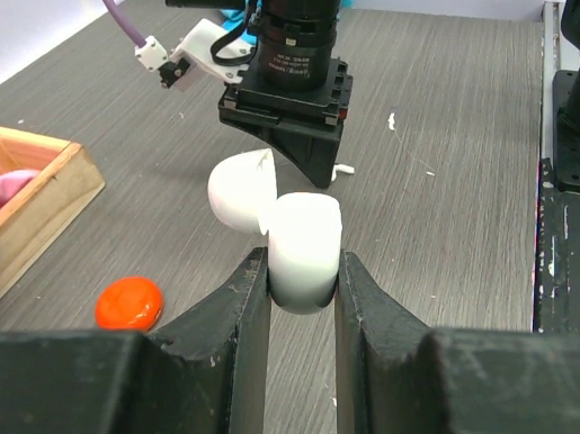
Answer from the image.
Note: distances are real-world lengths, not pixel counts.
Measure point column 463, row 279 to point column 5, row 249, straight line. Around 14.5 inches, point to point.
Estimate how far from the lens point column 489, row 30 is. It's about 23.6 inches away.
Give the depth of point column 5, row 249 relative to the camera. Point column 5, row 249 sits about 14.4 inches away.
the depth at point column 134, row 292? Around 13.3 inches.
